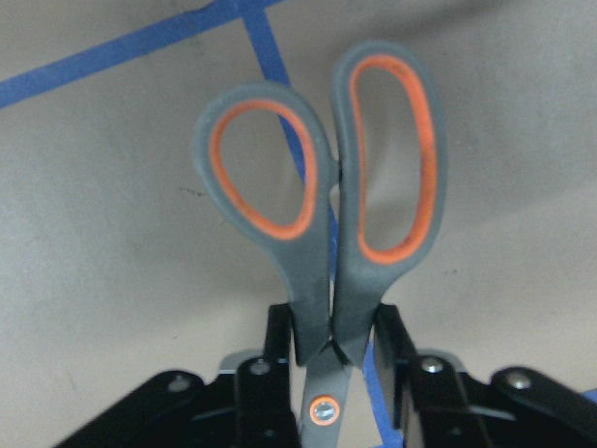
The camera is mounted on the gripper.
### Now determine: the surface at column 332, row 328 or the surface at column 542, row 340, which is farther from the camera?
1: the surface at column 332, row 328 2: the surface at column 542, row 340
2

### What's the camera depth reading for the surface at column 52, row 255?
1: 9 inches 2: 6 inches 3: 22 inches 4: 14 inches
1

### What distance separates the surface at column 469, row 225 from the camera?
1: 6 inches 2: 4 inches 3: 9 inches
3

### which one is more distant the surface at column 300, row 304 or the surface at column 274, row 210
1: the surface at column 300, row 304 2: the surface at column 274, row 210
2

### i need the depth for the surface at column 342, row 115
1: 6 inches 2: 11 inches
1

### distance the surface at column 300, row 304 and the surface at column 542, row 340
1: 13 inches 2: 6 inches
2

